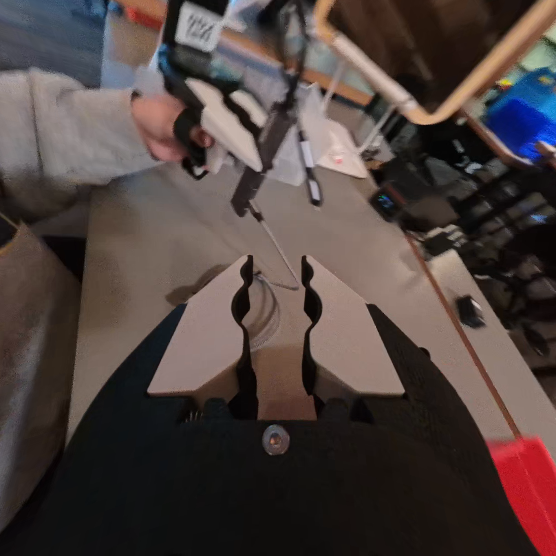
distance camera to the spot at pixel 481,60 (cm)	39.8
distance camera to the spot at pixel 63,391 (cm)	27.1
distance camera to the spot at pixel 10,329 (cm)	21.0
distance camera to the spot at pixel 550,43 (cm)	282.6
